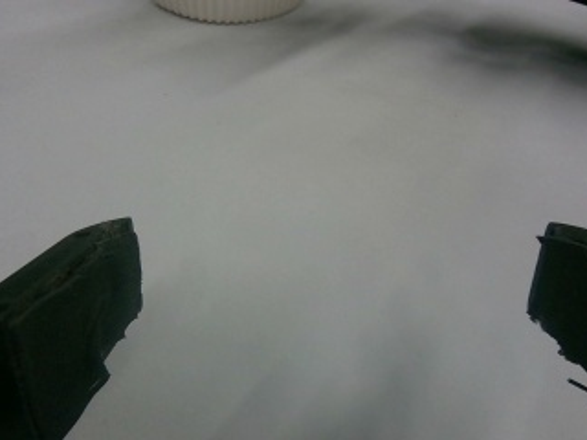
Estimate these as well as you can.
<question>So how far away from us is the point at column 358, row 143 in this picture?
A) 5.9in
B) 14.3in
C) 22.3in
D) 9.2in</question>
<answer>D) 9.2in</answer>
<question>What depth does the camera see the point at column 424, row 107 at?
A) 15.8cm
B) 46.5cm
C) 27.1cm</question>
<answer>C) 27.1cm</answer>
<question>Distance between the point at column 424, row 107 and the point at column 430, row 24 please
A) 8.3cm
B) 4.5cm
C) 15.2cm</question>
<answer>C) 15.2cm</answer>
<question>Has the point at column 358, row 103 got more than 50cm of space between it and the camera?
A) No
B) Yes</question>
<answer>A) No</answer>
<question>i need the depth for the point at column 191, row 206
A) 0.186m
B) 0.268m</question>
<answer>A) 0.186m</answer>
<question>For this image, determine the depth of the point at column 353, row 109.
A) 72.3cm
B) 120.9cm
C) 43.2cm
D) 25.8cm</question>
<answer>D) 25.8cm</answer>
